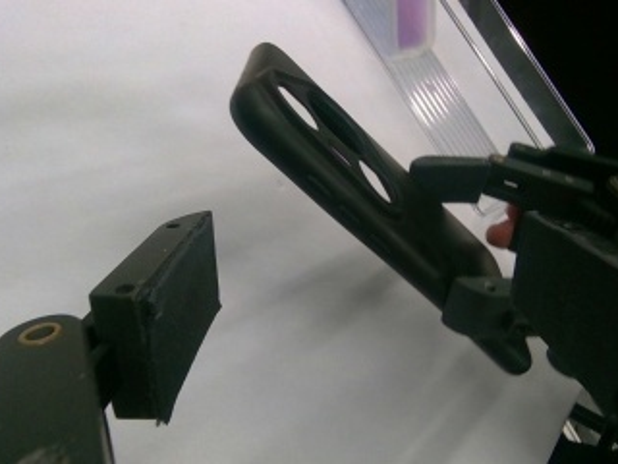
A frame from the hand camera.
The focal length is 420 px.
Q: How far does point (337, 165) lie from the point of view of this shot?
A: 12.6 cm
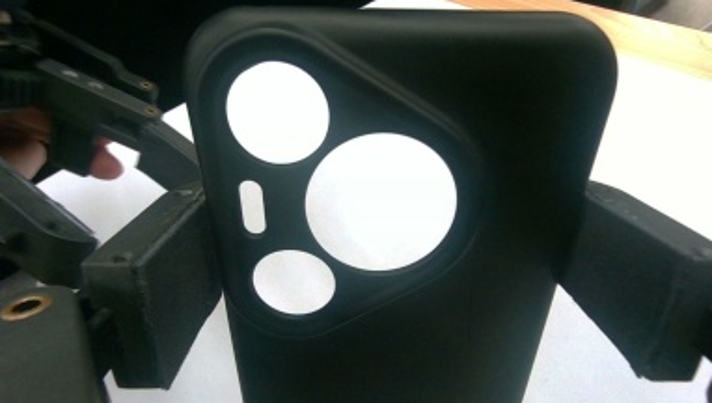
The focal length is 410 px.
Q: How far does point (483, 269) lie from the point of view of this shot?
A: 8.6 cm
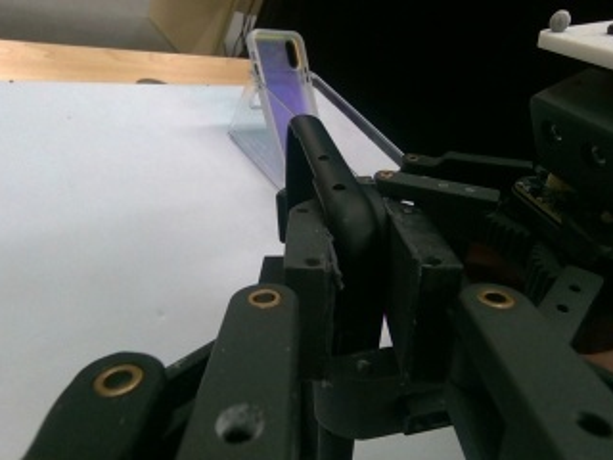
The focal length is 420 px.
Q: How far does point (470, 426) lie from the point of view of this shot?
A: 6.6 cm
